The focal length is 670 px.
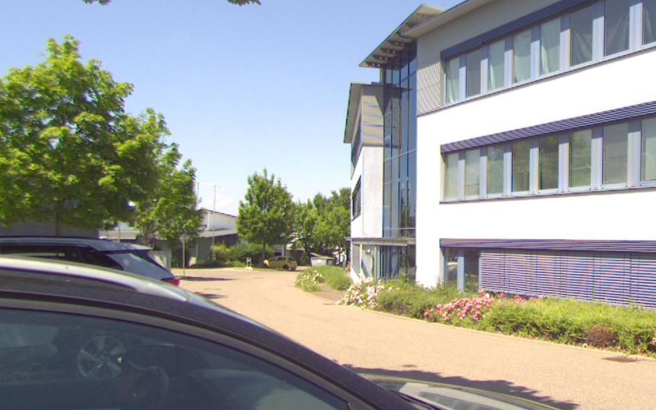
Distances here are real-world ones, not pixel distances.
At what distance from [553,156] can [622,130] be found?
184 inches

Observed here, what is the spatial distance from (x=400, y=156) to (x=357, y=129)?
770cm

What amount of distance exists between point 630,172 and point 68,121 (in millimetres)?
18627

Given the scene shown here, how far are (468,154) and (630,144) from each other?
716 centimetres

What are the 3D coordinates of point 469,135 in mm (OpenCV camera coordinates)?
(4739, -2246, 21908)

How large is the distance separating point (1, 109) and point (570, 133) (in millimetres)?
18112

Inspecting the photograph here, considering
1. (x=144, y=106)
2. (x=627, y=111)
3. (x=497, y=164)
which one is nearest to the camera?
(x=627, y=111)

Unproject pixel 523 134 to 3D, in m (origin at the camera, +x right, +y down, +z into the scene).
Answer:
(5.87, -2.04, 19.37)

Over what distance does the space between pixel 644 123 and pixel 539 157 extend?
3.82 m

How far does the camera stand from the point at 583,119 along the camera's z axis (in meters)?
17.0

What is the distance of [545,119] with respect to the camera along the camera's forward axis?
18.5 meters

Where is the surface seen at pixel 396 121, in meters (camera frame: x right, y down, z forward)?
(3.54, -3.98, 33.23)

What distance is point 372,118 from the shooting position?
33.0 meters

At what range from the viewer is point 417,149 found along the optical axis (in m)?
24.8

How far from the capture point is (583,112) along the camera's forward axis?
17085mm

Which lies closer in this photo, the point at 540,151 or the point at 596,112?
the point at 596,112

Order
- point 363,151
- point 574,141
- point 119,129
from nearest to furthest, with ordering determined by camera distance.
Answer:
point 574,141 < point 119,129 < point 363,151

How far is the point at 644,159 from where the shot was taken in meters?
15.4

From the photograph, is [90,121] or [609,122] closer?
[609,122]

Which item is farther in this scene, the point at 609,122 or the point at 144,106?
the point at 144,106

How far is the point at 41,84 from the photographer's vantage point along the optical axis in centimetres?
2419

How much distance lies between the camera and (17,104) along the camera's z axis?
2516 centimetres

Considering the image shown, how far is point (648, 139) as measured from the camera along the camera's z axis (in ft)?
51.4
